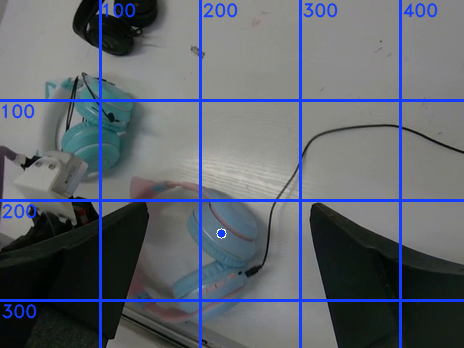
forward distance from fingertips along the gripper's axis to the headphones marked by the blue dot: 2.8 inches
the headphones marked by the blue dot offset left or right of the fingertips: Left by 0.5 inches
